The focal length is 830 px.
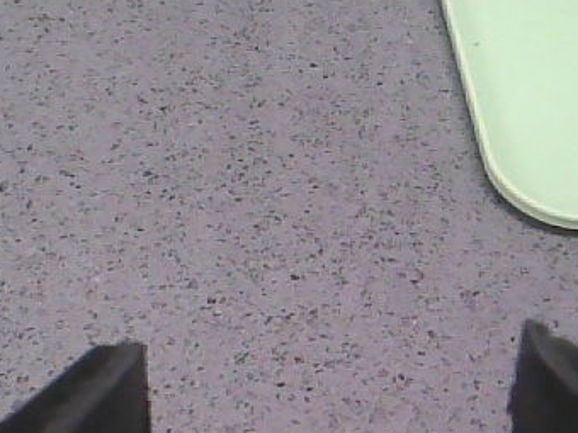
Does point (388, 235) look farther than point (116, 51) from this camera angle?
No

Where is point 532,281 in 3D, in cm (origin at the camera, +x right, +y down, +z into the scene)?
(9.2, 2.4, 31.2)

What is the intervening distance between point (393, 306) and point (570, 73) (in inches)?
6.41

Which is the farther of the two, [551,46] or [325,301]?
[551,46]

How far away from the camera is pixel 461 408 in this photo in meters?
0.278

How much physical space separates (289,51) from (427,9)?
3.11 inches

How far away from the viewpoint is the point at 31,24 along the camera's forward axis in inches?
15.11

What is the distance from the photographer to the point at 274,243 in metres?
0.314

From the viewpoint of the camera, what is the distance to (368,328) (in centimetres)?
29.4

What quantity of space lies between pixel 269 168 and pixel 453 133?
8.4 cm

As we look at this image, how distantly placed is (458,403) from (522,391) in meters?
0.172

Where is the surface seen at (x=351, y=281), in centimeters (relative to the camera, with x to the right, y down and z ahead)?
(2.3, 2.4, 30.6)

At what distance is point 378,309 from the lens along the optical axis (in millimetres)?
299

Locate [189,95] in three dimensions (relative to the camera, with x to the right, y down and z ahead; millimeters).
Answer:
(-43, -52, 362)

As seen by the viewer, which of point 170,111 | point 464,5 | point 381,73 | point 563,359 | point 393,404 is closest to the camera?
point 563,359

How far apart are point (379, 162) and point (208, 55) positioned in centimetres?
9.7

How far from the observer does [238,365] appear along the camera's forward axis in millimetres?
281

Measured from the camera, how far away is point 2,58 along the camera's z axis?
369mm

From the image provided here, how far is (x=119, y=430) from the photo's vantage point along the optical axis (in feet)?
0.337

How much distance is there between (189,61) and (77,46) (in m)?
0.050

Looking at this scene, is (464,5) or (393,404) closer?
(393,404)

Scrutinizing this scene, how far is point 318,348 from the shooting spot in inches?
11.32

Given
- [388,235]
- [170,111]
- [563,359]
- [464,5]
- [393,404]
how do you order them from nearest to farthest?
[563,359] < [393,404] < [388,235] < [170,111] < [464,5]
